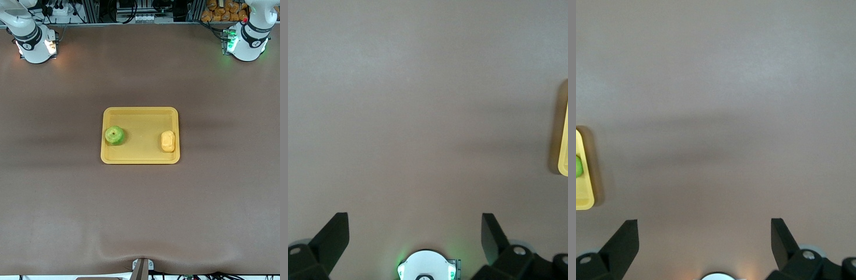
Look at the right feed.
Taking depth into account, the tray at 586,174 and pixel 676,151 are 28cm apart.
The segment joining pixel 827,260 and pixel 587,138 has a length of 73cm.
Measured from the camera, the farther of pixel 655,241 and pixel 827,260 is pixel 655,241.
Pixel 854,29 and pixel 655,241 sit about 85cm from each other.
